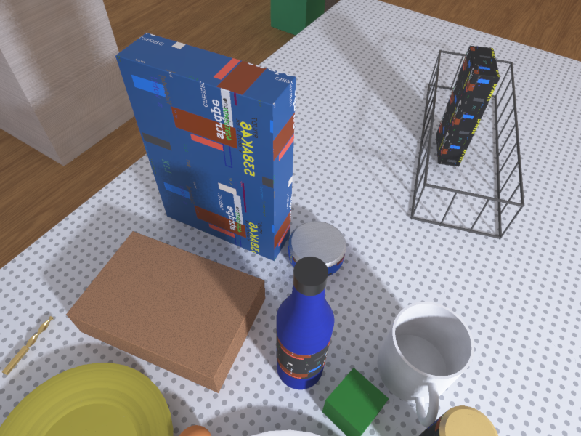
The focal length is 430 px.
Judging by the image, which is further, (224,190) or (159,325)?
(224,190)

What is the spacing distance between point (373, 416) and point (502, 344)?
0.741 feet

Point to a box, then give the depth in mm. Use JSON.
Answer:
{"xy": [216, 139], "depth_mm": 501}

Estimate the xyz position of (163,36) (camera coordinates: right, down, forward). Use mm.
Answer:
(-648, -927, 2192)

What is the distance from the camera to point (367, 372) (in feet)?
1.794

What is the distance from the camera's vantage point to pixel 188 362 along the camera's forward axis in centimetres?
49.5

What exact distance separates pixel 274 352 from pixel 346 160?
380 mm

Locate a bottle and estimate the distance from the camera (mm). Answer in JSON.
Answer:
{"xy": [304, 326], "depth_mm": 409}

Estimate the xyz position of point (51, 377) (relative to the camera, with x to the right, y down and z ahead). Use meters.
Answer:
(-0.285, 0.190, 0.512)

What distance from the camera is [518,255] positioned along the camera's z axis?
2.181 feet

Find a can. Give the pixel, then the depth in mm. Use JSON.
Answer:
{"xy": [318, 244], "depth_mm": 626}

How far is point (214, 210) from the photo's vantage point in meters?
0.616

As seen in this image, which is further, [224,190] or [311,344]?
[224,190]

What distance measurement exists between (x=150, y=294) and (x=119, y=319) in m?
0.046

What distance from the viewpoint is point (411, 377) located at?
47.2 cm

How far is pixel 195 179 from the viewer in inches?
22.87

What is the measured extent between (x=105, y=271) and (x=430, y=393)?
425mm

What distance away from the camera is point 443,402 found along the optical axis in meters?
0.526

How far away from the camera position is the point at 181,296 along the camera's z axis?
548 mm

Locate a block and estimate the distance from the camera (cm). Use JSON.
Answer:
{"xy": [354, 404], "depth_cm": 47.4}

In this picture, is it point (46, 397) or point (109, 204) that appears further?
point (109, 204)
